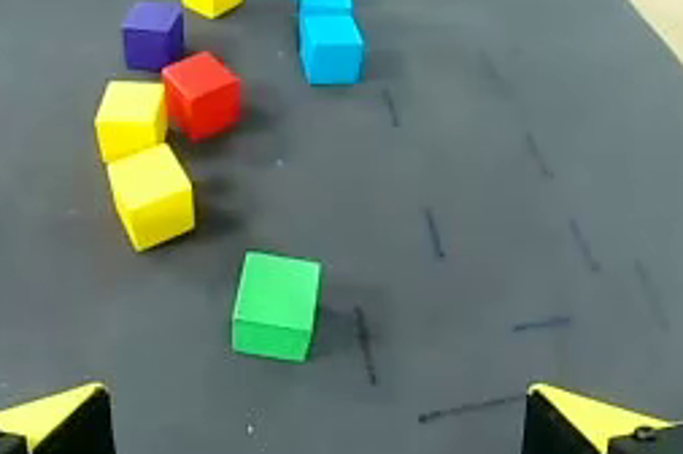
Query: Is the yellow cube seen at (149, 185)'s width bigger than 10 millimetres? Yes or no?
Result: yes
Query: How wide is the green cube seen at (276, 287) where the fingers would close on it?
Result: My estimate is 3.0 centimetres.
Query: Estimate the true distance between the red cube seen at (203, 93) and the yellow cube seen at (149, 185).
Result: About 6.5 centimetres, straight-line.
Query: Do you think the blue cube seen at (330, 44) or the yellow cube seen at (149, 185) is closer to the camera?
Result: The closer one is the yellow cube.
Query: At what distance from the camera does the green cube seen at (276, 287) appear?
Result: I'd estimate 21.1 centimetres.
